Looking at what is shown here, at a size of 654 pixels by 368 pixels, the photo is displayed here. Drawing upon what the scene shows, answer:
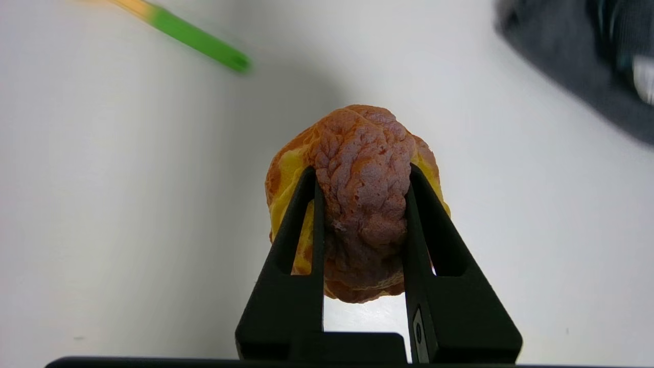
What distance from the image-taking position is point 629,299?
0.966 feet

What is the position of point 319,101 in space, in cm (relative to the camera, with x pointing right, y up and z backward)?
(-0.9, 7.1, -27.4)

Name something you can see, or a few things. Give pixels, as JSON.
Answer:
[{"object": "bun", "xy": [360, 188]}]

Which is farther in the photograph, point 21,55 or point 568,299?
point 568,299

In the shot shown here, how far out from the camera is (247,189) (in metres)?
0.270

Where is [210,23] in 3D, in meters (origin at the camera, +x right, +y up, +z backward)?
(-0.097, 0.134, -0.268)

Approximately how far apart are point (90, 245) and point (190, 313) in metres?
0.096

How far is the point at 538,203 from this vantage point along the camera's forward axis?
11.33 inches

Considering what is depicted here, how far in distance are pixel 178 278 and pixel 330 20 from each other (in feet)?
0.801

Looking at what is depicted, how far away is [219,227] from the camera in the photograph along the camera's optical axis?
0.269 meters

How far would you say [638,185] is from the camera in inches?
11.59

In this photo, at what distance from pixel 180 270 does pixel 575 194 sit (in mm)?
342

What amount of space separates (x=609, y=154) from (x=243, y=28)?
33.4cm

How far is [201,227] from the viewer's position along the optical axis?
0.879ft

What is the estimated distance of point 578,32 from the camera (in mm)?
257

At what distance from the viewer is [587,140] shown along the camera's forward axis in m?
0.291
